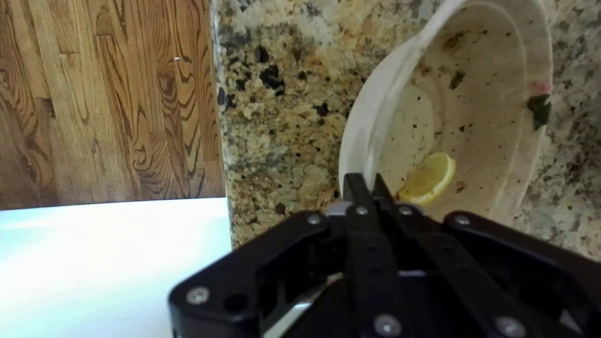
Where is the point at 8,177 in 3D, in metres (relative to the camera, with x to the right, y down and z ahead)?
(-1.044, 0.026, 1.225)

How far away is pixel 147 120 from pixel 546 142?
116.2cm

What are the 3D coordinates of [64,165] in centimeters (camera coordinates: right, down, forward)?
(-84.3, -1.7, 122.1)

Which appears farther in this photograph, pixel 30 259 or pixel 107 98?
pixel 107 98

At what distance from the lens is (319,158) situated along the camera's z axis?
0.31 metres

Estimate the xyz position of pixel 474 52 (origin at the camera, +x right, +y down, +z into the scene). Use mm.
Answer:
(116, -79, 233)

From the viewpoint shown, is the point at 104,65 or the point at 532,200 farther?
the point at 104,65

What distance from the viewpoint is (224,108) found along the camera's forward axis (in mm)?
292

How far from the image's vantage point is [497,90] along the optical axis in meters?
0.24

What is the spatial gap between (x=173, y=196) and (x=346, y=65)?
1137 mm

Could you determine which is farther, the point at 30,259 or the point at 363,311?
the point at 30,259

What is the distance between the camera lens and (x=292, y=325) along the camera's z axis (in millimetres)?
80

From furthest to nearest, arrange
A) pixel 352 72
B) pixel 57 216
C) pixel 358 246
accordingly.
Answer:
pixel 57 216, pixel 352 72, pixel 358 246

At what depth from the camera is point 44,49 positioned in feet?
3.59

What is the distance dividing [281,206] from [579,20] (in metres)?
0.30

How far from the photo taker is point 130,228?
3.795ft

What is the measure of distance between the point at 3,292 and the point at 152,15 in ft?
2.90

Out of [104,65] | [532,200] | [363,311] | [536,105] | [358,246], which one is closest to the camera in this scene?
[363,311]

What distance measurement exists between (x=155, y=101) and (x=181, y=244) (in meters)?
0.49

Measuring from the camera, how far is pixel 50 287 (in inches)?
35.68

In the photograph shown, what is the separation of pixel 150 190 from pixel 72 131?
1.054 feet

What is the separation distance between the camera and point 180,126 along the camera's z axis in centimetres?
120.2

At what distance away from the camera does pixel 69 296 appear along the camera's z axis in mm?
876
